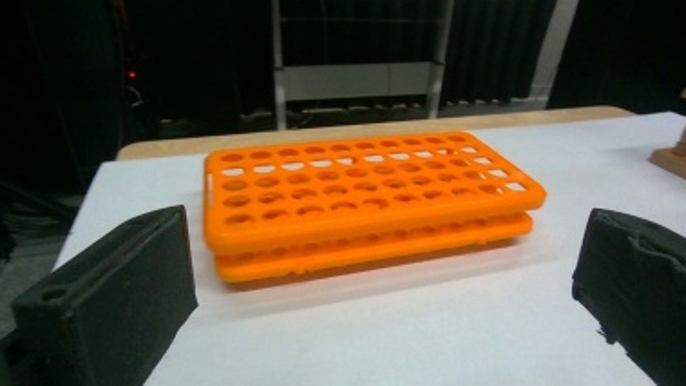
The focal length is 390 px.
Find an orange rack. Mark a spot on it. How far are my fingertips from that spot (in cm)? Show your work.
Where the fingertips would meet: pixel (382, 230), depth ≈ 11.2 cm
Orange rack: pixel (359, 198), depth ≈ 27.3 cm
Forward = object depth - fingertip depth = 27.3 - 11.2 = 16.1 cm
Right of the fingertips ≈ 0.0 cm
Down from the fingertips ≈ -1.2 cm
Distance = √(forward² + right² + down²) = √(16.1² + 0.0² + (-1.2)²) = 16.1 cm
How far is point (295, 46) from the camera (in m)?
1.874
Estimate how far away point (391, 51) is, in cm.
211.8
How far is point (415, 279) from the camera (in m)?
0.274
